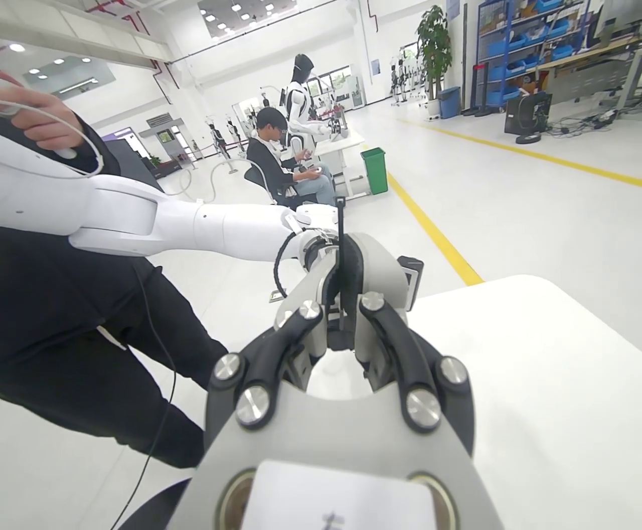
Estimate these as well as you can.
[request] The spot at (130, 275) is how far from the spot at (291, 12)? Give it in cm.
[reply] 689.0 cm
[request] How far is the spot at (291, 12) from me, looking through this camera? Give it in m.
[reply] 4.954 m
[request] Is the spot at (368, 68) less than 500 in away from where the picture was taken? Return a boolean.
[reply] true
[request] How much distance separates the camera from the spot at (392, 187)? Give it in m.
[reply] 2.699 m
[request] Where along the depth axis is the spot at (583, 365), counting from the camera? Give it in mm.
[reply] 347 mm
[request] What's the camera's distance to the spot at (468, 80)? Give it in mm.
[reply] 4058 mm
